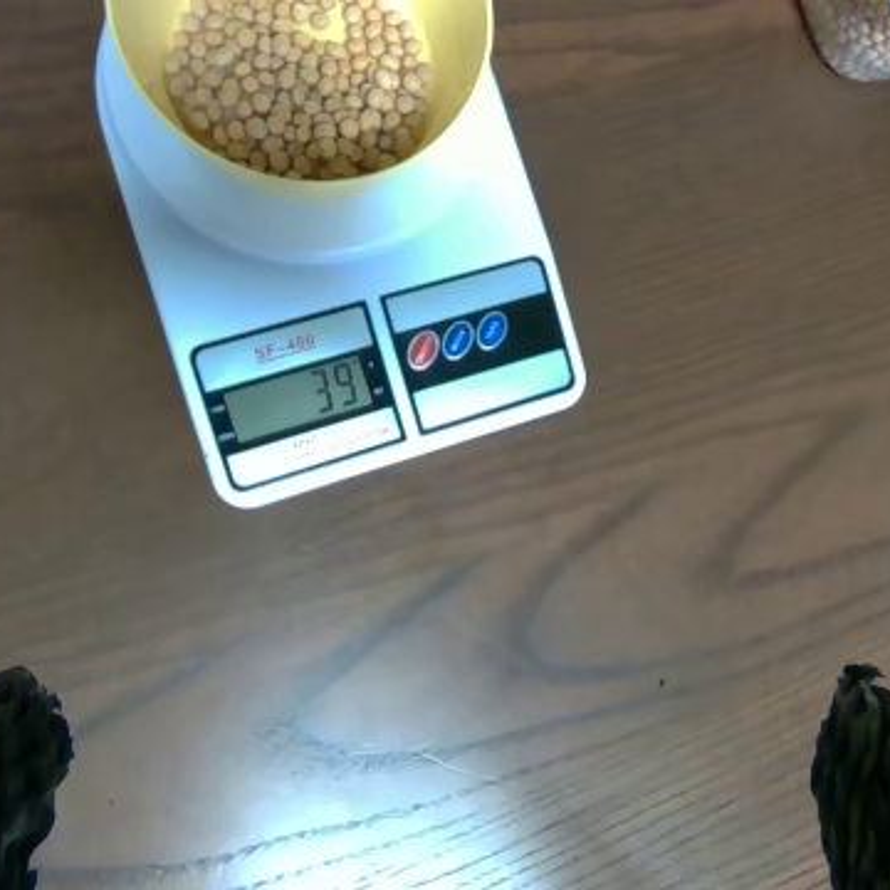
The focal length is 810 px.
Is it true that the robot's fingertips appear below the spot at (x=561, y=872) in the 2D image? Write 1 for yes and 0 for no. 0
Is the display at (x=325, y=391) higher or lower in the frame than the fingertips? Higher
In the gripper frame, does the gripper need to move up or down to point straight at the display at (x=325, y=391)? Down
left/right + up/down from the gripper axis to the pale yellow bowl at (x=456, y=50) 0.3 cm to the right / 7.3 cm up
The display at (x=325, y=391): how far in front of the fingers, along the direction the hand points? 21.0 cm
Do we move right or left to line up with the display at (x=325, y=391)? Left
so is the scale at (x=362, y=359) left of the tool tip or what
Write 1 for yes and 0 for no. 1
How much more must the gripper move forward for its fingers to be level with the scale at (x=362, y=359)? 21.9 cm
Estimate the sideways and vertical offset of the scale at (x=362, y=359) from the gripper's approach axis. 3.3 cm to the left / 3.3 cm down
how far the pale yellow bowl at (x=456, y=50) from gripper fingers 25.3 cm
